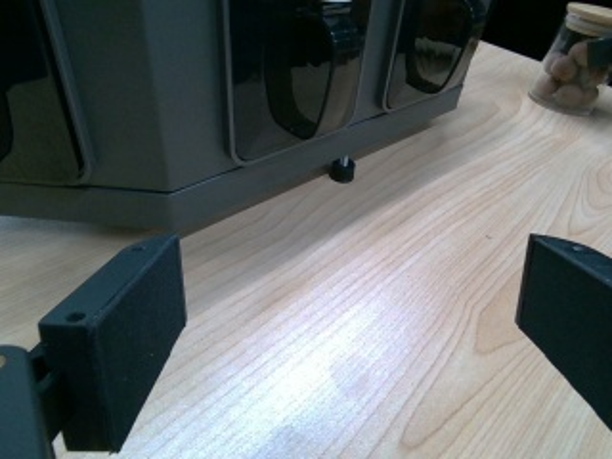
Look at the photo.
(1) I want to know how far the spot at (381, 437) is from the camera. Use centimeters.
Solution: Looks like 13.7 centimetres.
(2) I want to know how far the spot at (111, 425) is from the camera. Use centimeters.
Solution: I'd say 7.0 centimetres.
(3) Can you tell if the spot at (215, 58) is more than 6 centimetres away from the camera?
Solution: Yes.
(4) The spot at (427, 335) is how far from the camera? Use centimeters.
Solution: Roughly 17.0 centimetres from the viewpoint.
(5) How far into the scene is the spot at (44, 217), counting from the camera? Use centimeters.
Solution: About 17.4 centimetres from the camera.
(6) How much distance lies between the spot at (427, 335) and the spot at (215, 58), point to point? Use centimeters.
Solution: The distance is about 13.5 centimetres.
(7) Do you think the spot at (578, 257) or the spot at (410, 245) is closer to the camera?
Solution: The nearer one is the spot at (578, 257).
(8) how far away is the spot at (578, 257) from the spot at (44, 217)
Use centimeters.
Solution: My estimate is 18.8 centimetres.
